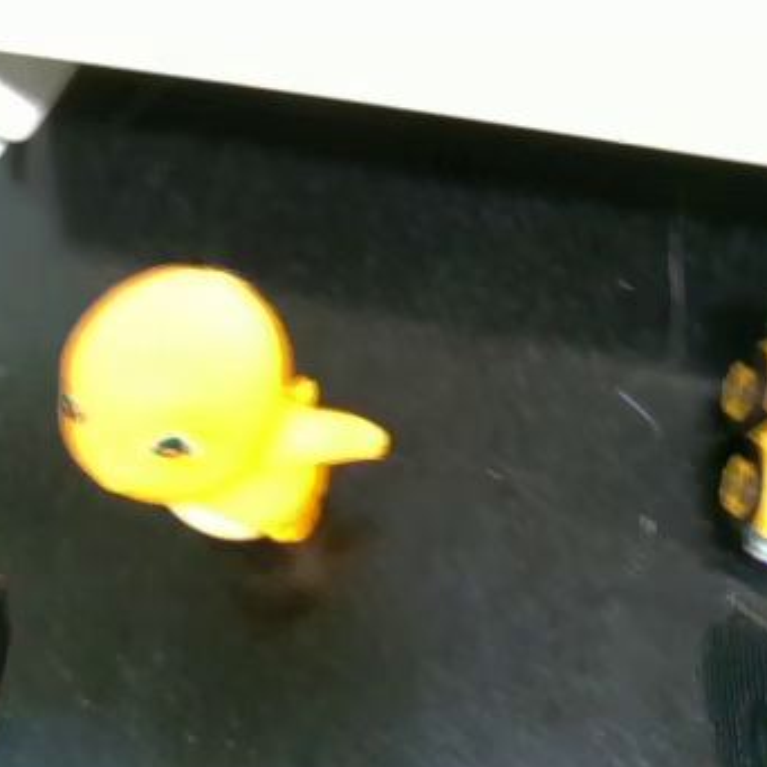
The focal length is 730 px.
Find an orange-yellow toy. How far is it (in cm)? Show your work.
Location: (200, 433)
Endpoints: (126, 494), (283, 337)
Apparent size = sqrt((283 - 126)^2 + (494 - 337)^2) = 222 px
Physical size ≈ 6.4 cm
Depth = focal length * physical size / apparent size = 730 * 6.4 / 222 = 21.0 cm
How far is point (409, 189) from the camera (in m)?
0.389
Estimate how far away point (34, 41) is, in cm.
34.0
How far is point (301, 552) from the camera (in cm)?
30.0
